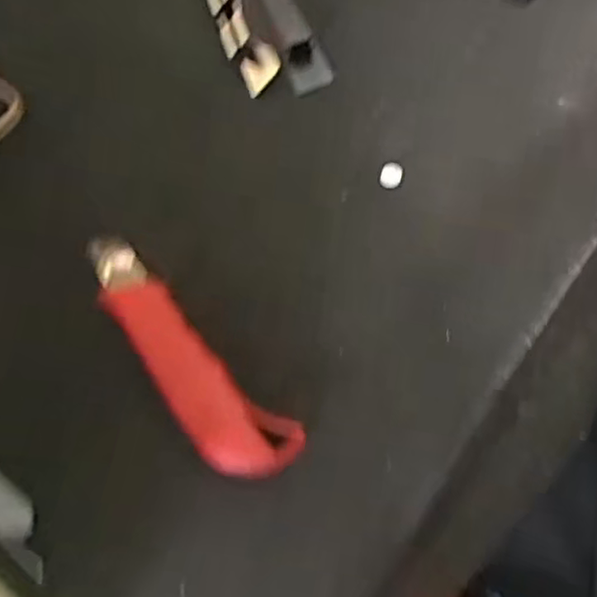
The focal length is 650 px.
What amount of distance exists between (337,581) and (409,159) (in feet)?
0.769

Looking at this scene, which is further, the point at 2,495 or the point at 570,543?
the point at 570,543

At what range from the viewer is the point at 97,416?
37.4 centimetres

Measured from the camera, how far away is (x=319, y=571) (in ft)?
1.038

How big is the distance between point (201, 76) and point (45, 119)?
10.1 centimetres

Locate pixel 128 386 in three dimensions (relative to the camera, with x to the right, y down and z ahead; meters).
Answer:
(-0.096, 0.049, 0.392)

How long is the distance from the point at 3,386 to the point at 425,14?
350 mm

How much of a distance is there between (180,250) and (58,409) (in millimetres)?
110

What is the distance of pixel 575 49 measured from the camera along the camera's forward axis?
1.355ft

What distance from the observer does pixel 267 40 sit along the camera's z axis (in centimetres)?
40.8

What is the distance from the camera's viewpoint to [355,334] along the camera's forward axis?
0.357 m

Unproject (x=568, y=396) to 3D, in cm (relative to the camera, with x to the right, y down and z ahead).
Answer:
(17.1, 6.1, 40.2)

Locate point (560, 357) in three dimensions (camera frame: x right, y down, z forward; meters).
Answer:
(0.169, 0.038, 0.408)

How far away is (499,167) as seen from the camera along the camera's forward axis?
0.381 metres

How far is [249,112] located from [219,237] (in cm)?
8.4

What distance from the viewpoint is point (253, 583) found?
31.4cm

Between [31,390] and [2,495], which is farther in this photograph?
[31,390]

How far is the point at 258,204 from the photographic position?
41.0cm

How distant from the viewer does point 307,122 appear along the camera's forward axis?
1.342ft

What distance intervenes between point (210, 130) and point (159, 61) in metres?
0.074
